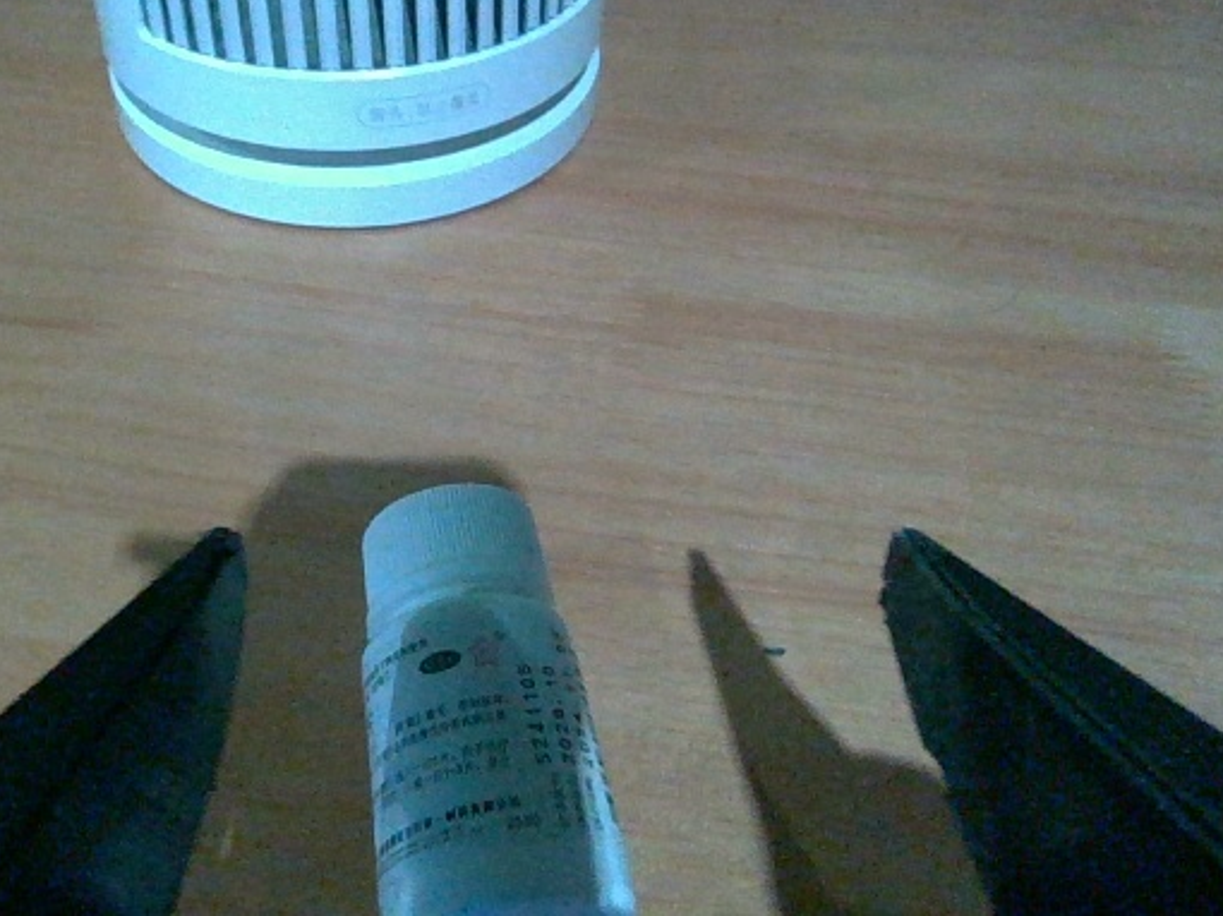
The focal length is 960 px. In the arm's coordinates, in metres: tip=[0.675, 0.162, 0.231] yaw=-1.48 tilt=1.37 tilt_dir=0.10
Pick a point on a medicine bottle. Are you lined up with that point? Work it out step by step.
Medicine bottle: at (480, 727)
Going straight down, the gripper lands at: (544, 701)
Offset right in the image ≈ -0.008 m
Offset up in the image ≈ -0.003 m
Image right, in the arm's axes = (cos(yaw), sin(yaw)) = (cos(-1.48), sin(-1.48)) = (0.091, -0.996)
Image up, in the arm's axes = (-sin(yaw), cos(yaw)) = (0.996, 0.091)
Move = offset right * image right + offset up * image up = -0.008 * (0.091, -0.996) + (-0.003) * (0.996, 0.091) = (-0.004, 0.008) m
New position = tip + move = (0.675, 0.162) + (-0.004, 0.008) = (0.671, 0.170) m
Distance to move = sqrt((-0.004)^2 + 0.008^2) = 0.009 m
Lined up (within 0.02 m)? 0.009 < 0.02, so yes
